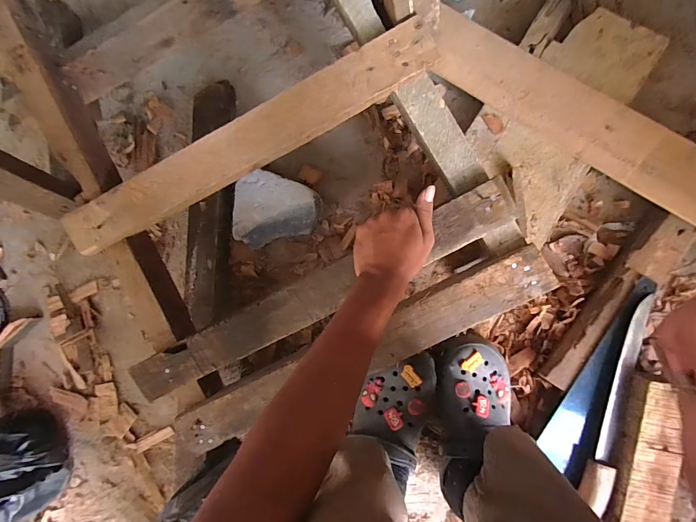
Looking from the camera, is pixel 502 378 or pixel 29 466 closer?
pixel 502 378

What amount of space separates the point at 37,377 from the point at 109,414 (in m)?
0.174

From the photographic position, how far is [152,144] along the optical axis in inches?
26.07

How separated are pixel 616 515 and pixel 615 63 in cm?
64.1

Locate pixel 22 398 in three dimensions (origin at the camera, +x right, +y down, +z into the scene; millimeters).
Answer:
(-613, 259, 656)

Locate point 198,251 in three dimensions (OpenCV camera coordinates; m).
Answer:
(-0.253, -0.017, 0.587)

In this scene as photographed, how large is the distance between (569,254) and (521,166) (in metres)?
0.157

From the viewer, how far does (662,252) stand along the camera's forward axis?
48.8 cm

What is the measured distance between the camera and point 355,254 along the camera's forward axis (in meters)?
0.428

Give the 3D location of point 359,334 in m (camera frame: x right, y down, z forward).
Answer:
(0.011, 0.071, 0.334)

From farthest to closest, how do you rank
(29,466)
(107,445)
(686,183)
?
1. (107,445)
2. (29,466)
3. (686,183)

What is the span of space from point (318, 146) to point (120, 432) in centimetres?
62.3

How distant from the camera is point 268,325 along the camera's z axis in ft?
1.522

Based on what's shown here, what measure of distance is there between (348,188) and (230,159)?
24.8 cm

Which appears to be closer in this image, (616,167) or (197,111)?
(616,167)

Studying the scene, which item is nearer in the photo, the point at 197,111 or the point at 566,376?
the point at 566,376

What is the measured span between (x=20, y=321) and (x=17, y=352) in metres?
0.063

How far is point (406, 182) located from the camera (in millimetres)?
573

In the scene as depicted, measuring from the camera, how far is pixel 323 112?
424 mm

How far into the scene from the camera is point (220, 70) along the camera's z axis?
64.6 centimetres

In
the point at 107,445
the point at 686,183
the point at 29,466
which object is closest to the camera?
the point at 686,183

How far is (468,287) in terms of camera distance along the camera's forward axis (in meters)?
0.442

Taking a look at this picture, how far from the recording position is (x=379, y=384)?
497 millimetres
